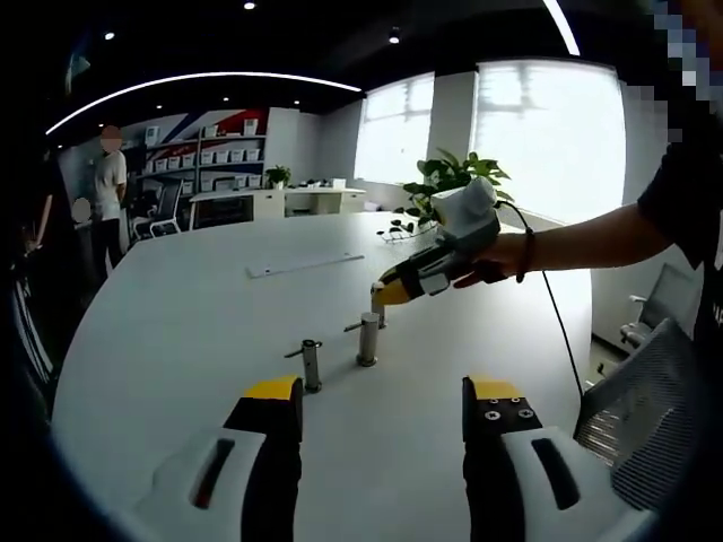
### I'm trying to tell which is farther from the camera, the spot at pixel (215, 153) or the spot at pixel (440, 203). Use a full sentence.
Checking the spot at pixel (215, 153) against the spot at pixel (440, 203), the farther from the camera turns out to be the spot at pixel (215, 153).

### I'm trying to tell which is farther from the camera, the spot at pixel (463, 129) or the spot at pixel (347, 150). Use a full sentence.
Checking the spot at pixel (463, 129) against the spot at pixel (347, 150), the farther from the camera turns out to be the spot at pixel (347, 150).

### I'm trying to tell which is farther from the camera, the spot at pixel (191, 405) or the spot at pixel (281, 188). Use a full sentence.
Checking the spot at pixel (191, 405) against the spot at pixel (281, 188), the farther from the camera turns out to be the spot at pixel (281, 188).

### What is the depth value of the spot at pixel (418, 146)? Roughly is fine. Use a full sentence.
Seen from the camera, the spot at pixel (418, 146) lies at a depth of 3.0 m.

### Distance from the spot at pixel (440, 203) to the spot at pixel (347, 150)? Roughly is fine. Use a full sentence.
The estimated distance from the spot at pixel (440, 203) to the spot at pixel (347, 150) is 4.8 m.

